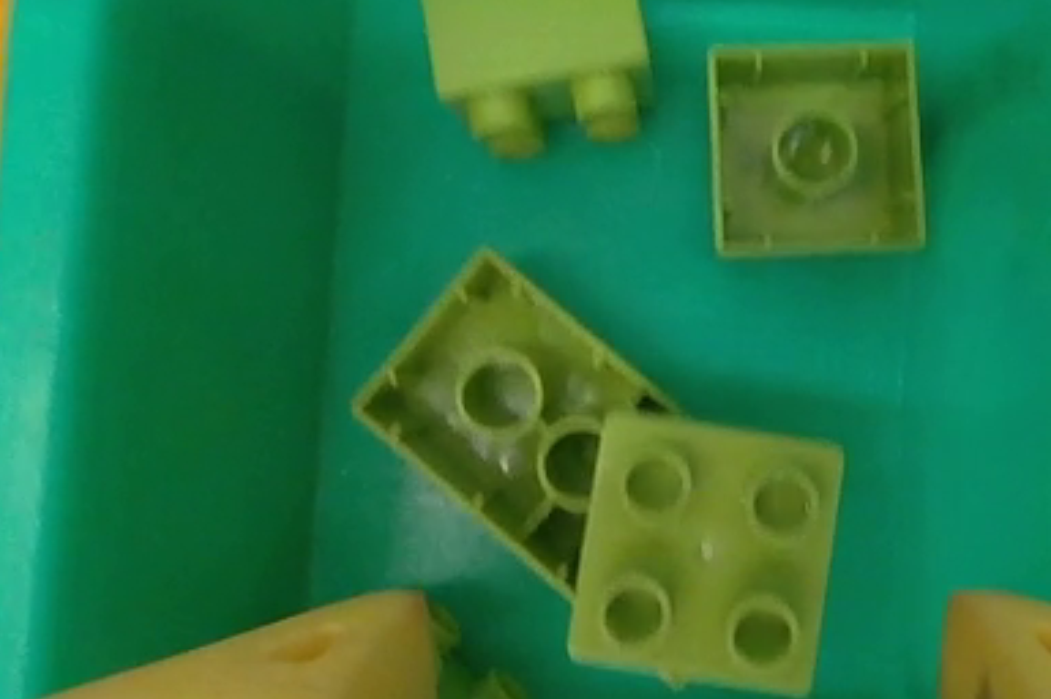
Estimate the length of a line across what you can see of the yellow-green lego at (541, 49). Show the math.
True span ≈ 3.1 cm
Edge pixels: (432, 69), (641, 32)
Span in pixels = √((641 - 432)² + (69 - 32)²) = 212 px
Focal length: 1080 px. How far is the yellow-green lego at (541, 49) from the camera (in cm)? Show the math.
Depth = focal length · true span / span in pixels = 1080 · 3.1 / 212 = 15.8 cm
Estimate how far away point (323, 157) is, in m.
0.174
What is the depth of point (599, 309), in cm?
18.2
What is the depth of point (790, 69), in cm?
16.6
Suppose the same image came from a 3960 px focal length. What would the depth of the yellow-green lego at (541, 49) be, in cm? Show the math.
Depth = focal length · true span / span in pixels = 3960 · 3.1 / 212 = 57.9 cm
